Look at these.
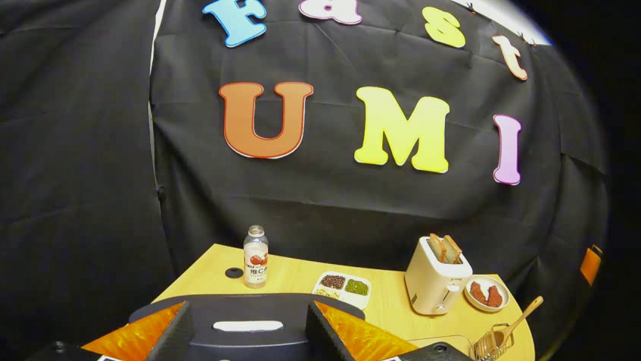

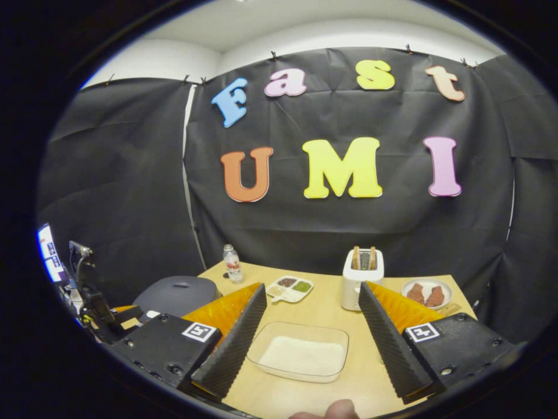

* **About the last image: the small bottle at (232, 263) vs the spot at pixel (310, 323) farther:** small bottle at (232, 263)
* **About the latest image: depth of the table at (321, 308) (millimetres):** 519
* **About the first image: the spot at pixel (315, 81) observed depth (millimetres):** 739
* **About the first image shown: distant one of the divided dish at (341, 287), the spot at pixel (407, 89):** spot at pixel (407, 89)
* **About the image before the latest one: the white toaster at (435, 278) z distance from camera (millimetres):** 465
